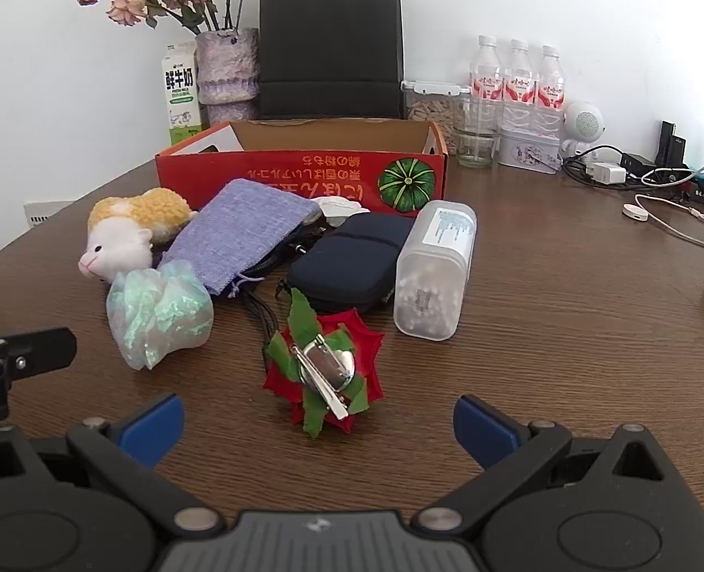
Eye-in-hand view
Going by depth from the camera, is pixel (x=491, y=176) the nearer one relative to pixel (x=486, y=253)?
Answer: No
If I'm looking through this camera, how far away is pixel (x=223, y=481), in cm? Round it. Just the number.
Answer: 17
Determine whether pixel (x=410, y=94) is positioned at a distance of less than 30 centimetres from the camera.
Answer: No
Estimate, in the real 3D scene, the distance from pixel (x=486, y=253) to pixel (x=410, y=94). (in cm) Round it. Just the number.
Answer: 41
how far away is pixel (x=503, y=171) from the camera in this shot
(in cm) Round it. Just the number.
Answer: 62
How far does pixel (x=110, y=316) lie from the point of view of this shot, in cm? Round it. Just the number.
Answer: 22
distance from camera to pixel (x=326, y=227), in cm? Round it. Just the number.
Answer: 40
